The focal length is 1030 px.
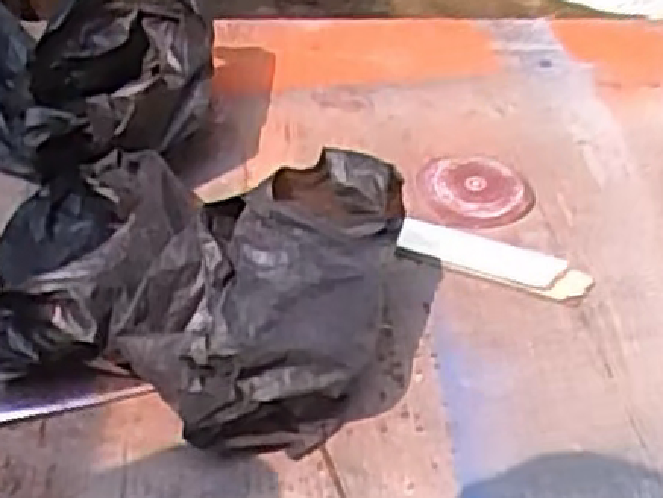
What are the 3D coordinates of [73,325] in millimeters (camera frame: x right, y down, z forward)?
(-158, 47, 632)

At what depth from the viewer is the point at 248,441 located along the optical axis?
0.64 m

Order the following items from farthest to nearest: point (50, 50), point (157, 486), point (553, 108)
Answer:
point (553, 108) → point (50, 50) → point (157, 486)

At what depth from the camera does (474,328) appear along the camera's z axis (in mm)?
750

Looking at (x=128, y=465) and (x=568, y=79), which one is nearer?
(x=128, y=465)

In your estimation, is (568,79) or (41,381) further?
(568,79)

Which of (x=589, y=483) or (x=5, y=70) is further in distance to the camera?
(x=5, y=70)

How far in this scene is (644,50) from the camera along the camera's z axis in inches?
40.17

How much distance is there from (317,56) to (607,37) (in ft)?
0.97

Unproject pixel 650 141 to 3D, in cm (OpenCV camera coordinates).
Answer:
(28.2, -9.5, 91.6)

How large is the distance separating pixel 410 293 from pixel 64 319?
0.25 meters

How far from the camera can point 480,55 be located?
102.9 centimetres

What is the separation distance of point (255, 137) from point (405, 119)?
0.443 feet

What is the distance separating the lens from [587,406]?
2.289ft

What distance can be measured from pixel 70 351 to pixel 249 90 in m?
0.33

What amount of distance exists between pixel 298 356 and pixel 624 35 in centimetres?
62.1

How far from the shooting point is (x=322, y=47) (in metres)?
1.01

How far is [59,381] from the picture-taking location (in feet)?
2.24

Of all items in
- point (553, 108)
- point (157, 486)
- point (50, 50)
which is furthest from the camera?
point (553, 108)

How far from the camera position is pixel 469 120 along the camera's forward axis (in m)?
0.94

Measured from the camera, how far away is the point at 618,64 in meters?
1.00

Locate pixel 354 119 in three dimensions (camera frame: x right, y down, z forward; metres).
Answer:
(0.020, -0.117, 0.927)

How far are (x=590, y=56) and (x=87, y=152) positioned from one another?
51.5 centimetres
